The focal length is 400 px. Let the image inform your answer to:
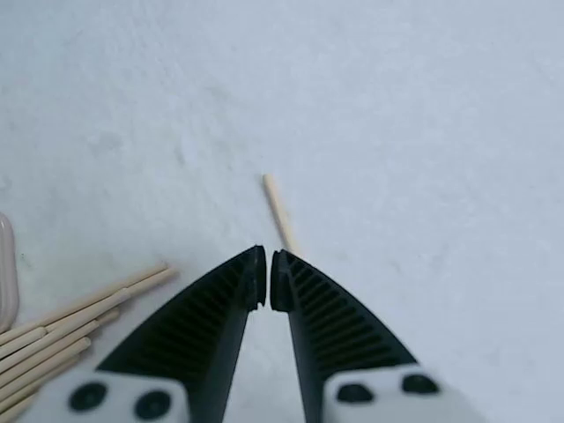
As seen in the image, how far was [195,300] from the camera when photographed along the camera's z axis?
0.11 meters

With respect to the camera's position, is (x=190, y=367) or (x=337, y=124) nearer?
(x=190, y=367)

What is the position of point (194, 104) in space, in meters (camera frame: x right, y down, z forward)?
(-0.046, -0.055, 0.221)

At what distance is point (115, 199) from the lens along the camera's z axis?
218mm

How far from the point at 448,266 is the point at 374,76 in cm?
10.6

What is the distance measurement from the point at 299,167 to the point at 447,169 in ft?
0.25

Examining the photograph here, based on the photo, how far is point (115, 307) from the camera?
212mm

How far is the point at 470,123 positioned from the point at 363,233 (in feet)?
0.26

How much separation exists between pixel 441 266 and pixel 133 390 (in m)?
0.17

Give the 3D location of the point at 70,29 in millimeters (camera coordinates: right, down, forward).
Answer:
(-120, -101, 232)

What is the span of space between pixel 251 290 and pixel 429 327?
0.12 meters

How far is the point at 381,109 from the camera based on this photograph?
212 millimetres

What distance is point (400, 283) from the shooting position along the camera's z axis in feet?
0.66

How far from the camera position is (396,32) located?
21.6 cm

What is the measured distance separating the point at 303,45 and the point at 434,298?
0.491 feet

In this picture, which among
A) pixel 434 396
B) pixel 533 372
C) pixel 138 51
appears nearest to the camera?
pixel 434 396

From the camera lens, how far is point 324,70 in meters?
0.22

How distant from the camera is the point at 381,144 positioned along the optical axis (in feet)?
0.69

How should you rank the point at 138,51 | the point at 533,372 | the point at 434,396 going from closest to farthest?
the point at 434,396
the point at 533,372
the point at 138,51

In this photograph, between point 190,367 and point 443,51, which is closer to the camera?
point 190,367

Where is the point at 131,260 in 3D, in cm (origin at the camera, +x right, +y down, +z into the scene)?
(-7.8, 3.0, 21.4)

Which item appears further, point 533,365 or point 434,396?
point 533,365

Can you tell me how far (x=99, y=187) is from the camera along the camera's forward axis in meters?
0.22
